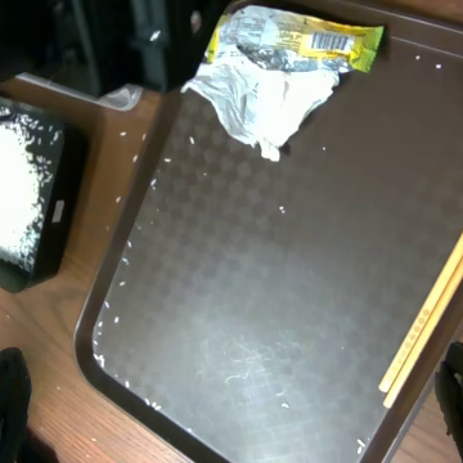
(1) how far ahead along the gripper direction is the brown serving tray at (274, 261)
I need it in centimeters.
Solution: Close to 24.2 centimeters.
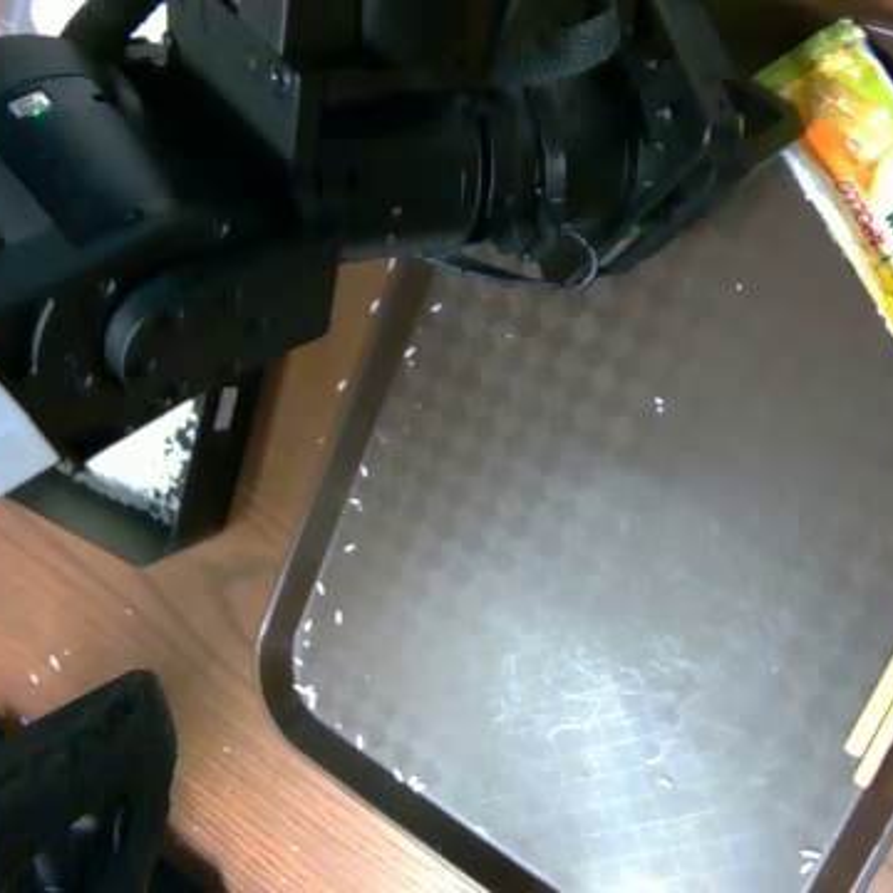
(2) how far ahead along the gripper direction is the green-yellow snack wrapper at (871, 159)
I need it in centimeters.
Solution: Close to 26.0 centimeters.
